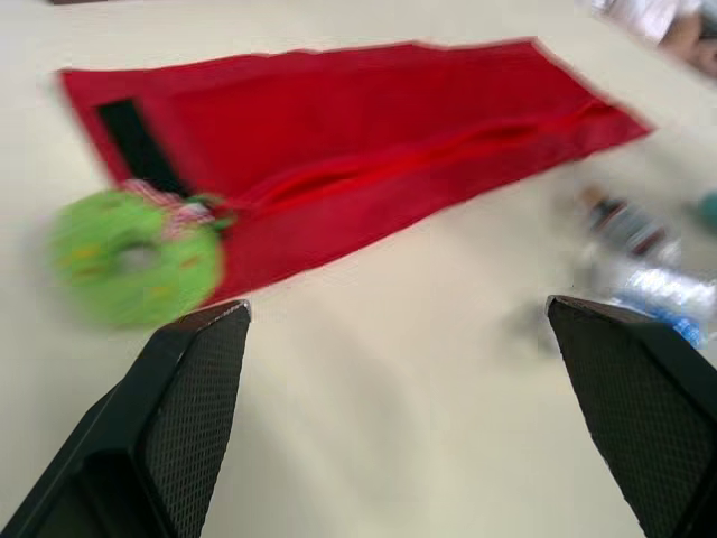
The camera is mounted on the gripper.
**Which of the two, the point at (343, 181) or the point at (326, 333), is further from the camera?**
The point at (343, 181)

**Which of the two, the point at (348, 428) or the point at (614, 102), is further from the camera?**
The point at (614, 102)

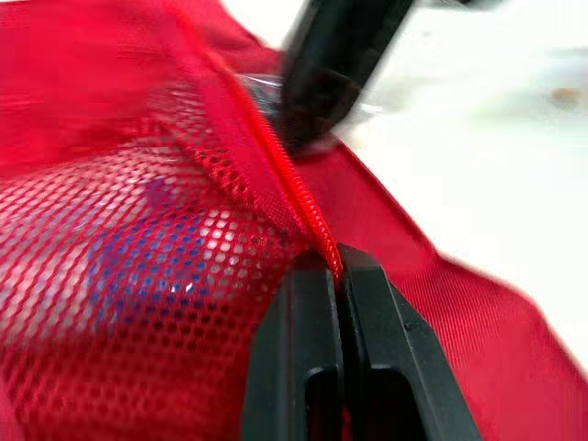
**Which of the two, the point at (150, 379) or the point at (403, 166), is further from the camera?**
The point at (403, 166)

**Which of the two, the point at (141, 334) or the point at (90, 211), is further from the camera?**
The point at (90, 211)

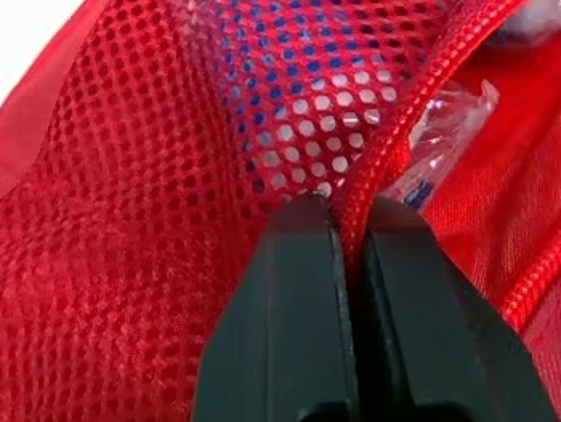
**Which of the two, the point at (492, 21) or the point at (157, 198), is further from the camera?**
The point at (157, 198)

